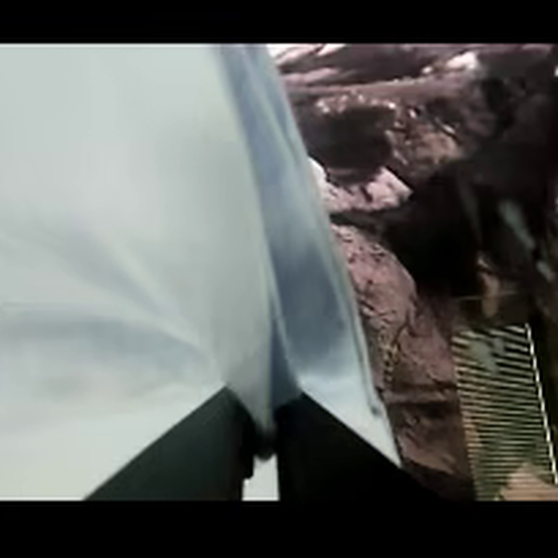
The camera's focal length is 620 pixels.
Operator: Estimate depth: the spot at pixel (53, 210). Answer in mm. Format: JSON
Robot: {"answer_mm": 177}
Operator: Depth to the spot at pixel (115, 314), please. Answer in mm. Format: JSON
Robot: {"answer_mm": 195}
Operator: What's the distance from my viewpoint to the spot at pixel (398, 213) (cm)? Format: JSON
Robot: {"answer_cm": 17.6}
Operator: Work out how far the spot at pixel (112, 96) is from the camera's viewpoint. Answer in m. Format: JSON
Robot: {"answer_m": 0.156}
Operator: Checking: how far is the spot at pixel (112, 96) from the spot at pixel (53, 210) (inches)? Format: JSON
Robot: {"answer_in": 1.6}
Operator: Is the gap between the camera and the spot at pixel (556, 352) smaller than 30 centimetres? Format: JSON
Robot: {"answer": true}
